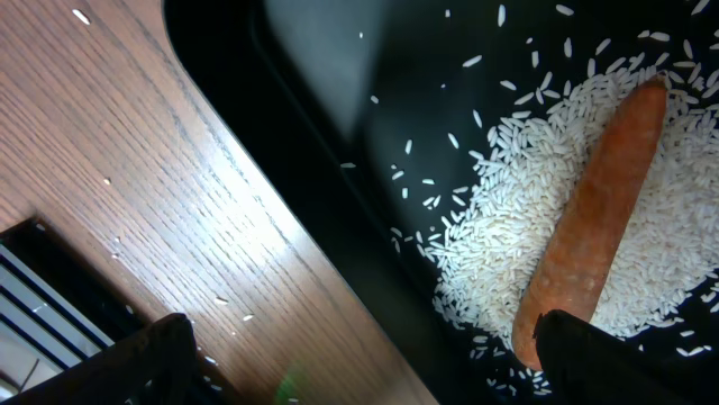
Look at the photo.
> Would the hand remain short of the black tray near (285, 69) following a 0.04 m forward move along its axis?
yep
> Q: in the end effector's frame, how should the end effector translate to align with the black tray near (285, 69)?
In the plane perpendicular to the gripper's axis, the tool must move to align with the black tray near (285, 69) by 0.030 m to the left and 0.056 m up.
> whats the distance to the carrot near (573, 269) from the gripper fingers
The carrot is located 0.100 m from the end effector's fingertips.
